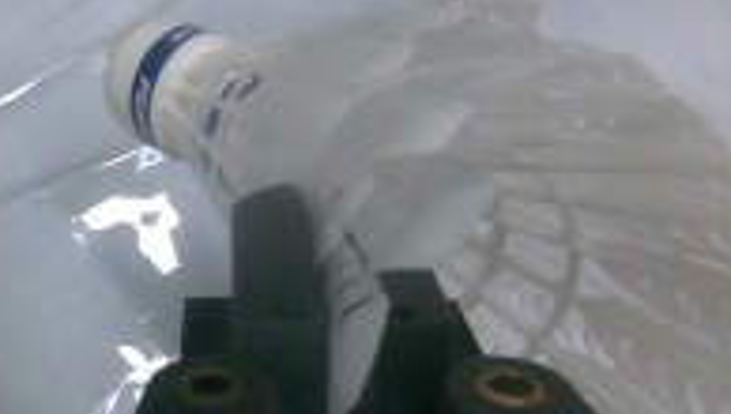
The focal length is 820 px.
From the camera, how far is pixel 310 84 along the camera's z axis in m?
0.155

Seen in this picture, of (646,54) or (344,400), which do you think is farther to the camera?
(646,54)

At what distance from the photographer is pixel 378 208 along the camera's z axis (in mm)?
116

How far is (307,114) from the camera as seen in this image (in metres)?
0.145

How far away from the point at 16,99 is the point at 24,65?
13mm

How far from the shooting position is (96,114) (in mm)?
230

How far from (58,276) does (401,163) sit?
0.117m

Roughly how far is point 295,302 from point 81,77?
0.583ft

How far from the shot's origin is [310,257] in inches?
3.73

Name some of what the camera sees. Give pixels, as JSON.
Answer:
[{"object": "white shuttlecock", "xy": [491, 186]}]

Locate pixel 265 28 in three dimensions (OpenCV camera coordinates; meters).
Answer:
(-0.032, -0.057, 0.256)

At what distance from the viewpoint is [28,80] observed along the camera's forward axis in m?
0.232

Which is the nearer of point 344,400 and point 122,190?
point 344,400

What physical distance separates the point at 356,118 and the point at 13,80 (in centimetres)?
13.8

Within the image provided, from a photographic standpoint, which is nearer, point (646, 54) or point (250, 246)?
point (250, 246)

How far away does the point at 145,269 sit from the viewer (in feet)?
0.691

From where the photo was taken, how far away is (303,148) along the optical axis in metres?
0.136

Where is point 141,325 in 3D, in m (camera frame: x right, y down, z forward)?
(-0.057, 0.030, 0.203)
